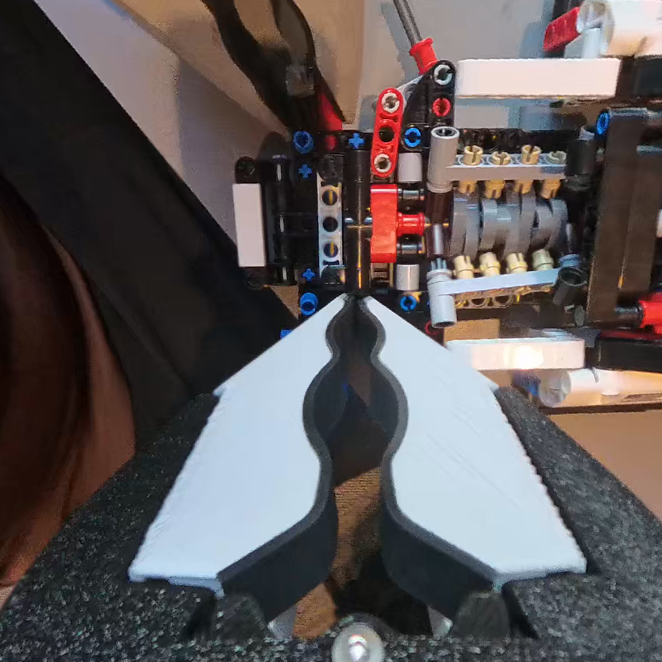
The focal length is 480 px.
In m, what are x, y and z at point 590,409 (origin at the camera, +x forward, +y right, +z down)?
(0.181, 0.105, 0.031)

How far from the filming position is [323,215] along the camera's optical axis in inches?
5.66

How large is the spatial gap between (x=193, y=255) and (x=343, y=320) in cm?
16.0

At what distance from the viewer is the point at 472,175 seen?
0.13m

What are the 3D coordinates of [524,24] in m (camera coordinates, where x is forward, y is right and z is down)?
(0.152, 0.063, -0.098)

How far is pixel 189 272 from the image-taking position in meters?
0.26

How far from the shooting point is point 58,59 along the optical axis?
24.3 cm

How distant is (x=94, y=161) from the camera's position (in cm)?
25.0

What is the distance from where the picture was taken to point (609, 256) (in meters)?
0.12

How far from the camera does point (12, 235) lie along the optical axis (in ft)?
0.79

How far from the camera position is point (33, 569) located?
0.07 meters

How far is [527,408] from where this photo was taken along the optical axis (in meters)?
0.09

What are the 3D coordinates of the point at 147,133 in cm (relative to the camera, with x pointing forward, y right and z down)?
(16.6, -6.0, -6.6)

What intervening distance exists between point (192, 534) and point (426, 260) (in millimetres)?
104
